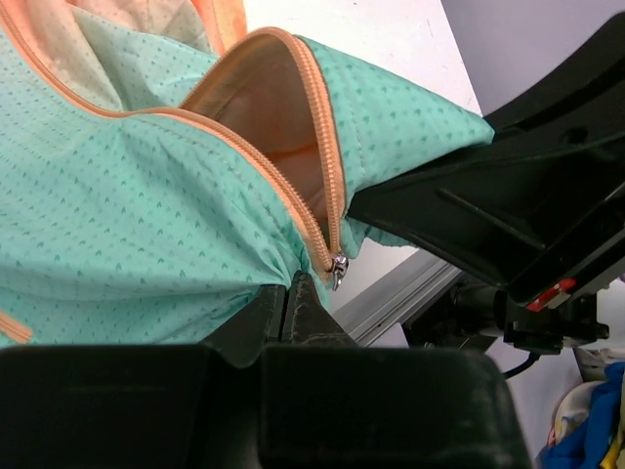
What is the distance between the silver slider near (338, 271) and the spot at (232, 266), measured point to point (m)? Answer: around 0.043 metres
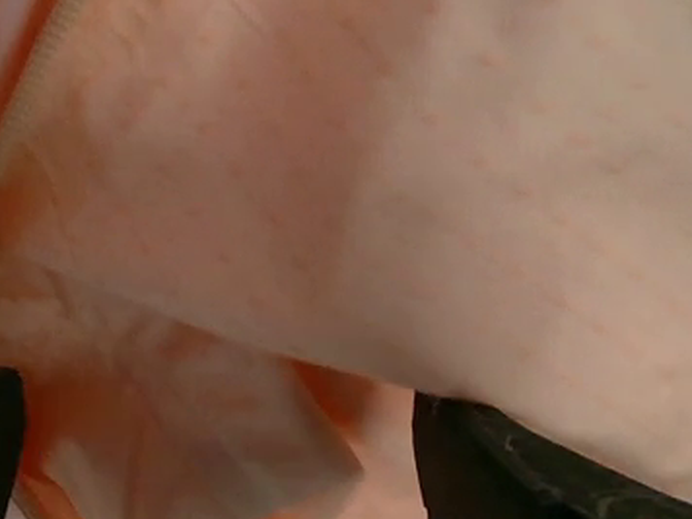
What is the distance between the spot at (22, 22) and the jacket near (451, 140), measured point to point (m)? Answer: around 0.075 metres
